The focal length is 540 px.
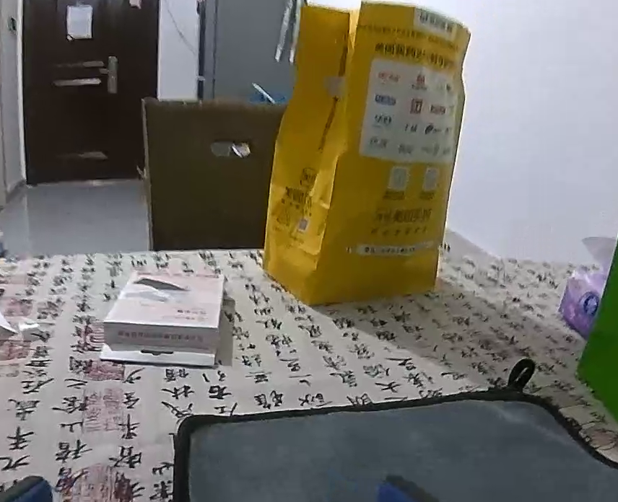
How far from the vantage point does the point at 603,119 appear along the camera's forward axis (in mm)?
1037

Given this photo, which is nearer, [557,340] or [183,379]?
[183,379]

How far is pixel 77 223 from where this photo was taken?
3.33 m

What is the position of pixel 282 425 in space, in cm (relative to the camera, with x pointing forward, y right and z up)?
(33.5, -1.6, -11.2)

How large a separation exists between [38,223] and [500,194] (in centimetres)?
297.2

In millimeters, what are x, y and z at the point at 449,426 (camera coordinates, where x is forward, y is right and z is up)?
(356, 101, -118)

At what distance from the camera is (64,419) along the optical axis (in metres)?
0.33

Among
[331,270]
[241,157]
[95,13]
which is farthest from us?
[95,13]

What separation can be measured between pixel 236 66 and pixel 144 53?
1.70 metres

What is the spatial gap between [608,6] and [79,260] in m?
1.15

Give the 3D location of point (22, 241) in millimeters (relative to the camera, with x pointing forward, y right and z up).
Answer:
(2937, -1710, 110)

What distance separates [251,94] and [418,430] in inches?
108.17

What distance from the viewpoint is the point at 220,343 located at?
1.500 feet

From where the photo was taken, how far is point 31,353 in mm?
401

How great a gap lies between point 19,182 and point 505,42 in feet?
13.54

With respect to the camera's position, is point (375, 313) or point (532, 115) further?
point (532, 115)

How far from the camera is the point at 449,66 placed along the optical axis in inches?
20.27

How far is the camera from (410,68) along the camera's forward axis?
48.3 cm

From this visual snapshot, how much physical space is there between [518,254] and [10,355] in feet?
4.11

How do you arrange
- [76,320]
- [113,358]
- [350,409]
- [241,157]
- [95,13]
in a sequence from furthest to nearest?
[95,13]
[241,157]
[76,320]
[113,358]
[350,409]

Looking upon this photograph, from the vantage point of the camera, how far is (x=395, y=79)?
48.8cm

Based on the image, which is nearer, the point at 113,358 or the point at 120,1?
the point at 113,358

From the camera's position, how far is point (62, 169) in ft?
14.23
